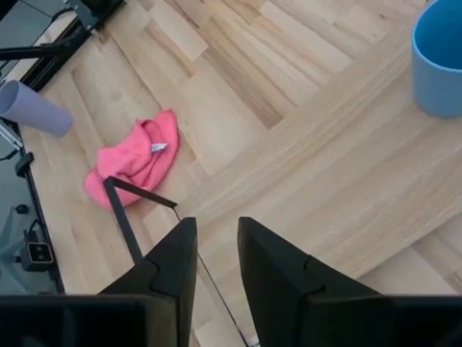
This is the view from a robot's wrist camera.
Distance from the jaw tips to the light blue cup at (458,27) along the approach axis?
Roughly 0.205 m
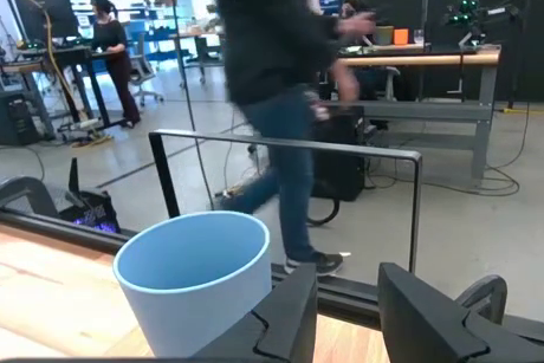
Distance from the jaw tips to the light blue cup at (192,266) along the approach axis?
Roughly 0.115 m
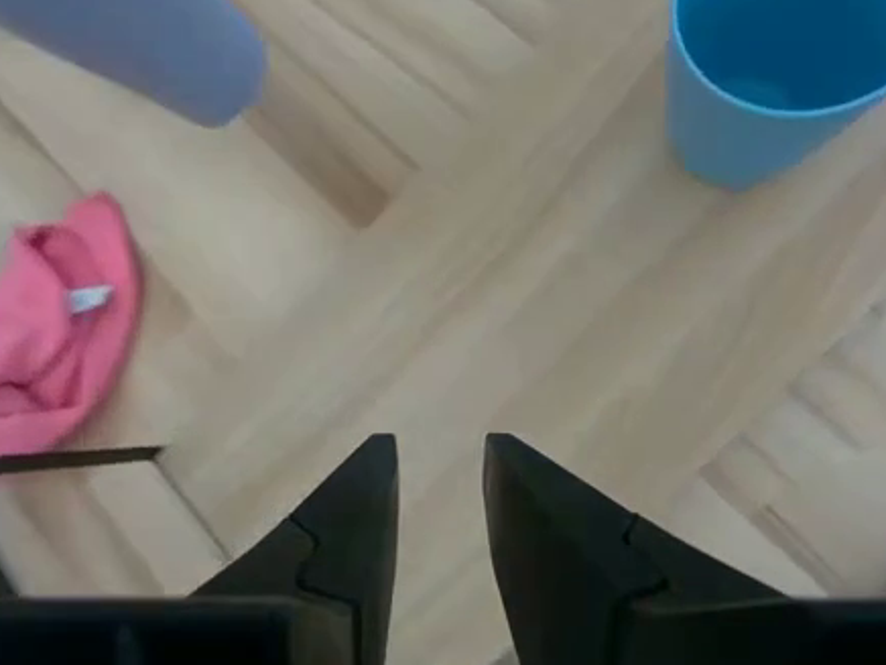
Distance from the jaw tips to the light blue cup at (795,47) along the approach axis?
Roughly 0.199 m
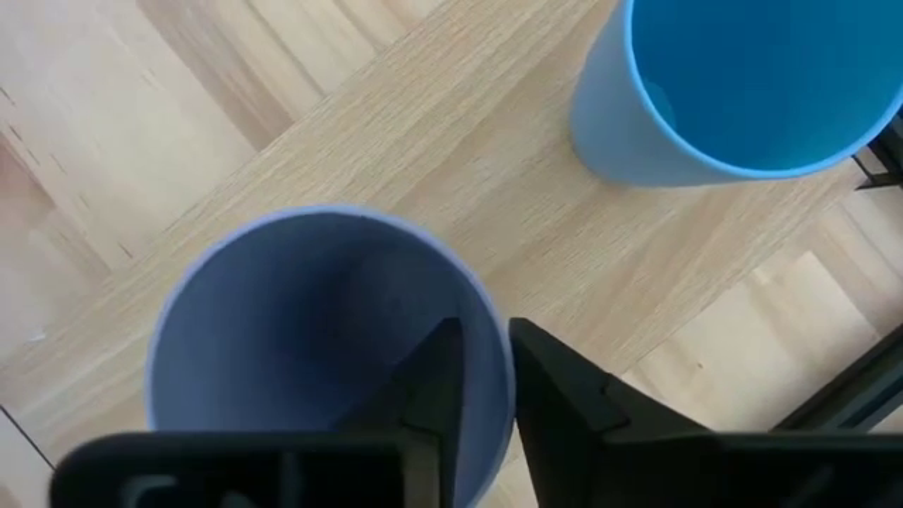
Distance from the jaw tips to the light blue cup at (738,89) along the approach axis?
Roughly 0.094 m
